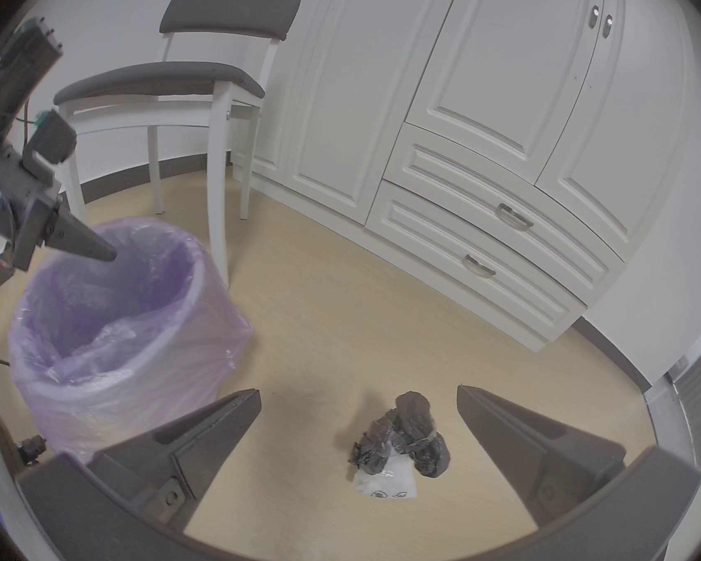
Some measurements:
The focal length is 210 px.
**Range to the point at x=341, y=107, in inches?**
Roughly 22.8 in from the viewpoint.

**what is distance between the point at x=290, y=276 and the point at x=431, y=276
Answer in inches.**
About 18.5 in, straight-line.

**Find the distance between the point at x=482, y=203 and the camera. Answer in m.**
Estimated at 0.517 m.

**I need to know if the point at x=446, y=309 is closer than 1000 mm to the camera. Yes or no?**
Yes.

